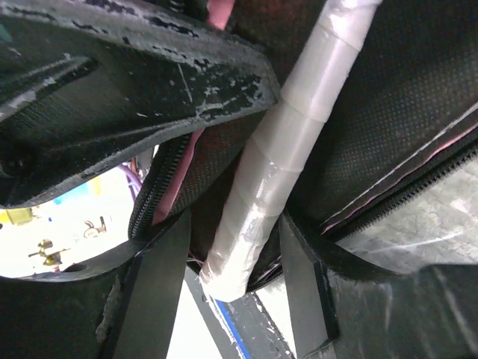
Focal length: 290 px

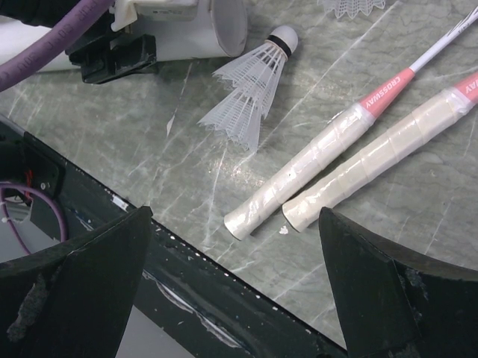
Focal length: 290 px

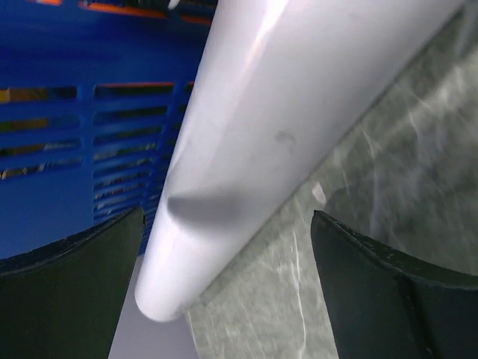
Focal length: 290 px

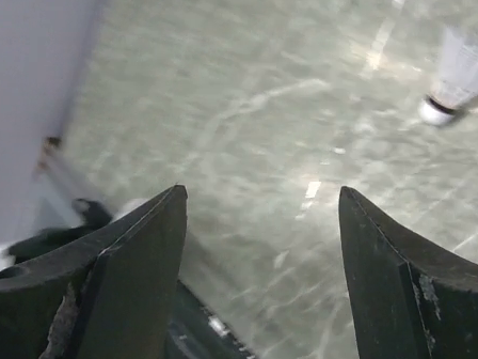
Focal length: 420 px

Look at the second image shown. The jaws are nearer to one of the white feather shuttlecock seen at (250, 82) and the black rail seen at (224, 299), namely the white feather shuttlecock.
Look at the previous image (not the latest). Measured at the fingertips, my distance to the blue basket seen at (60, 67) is 9.4 cm.
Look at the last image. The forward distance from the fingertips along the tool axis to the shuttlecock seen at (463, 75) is 19.8 cm.
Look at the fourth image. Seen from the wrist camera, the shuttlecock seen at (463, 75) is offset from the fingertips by 16.6 cm to the right.
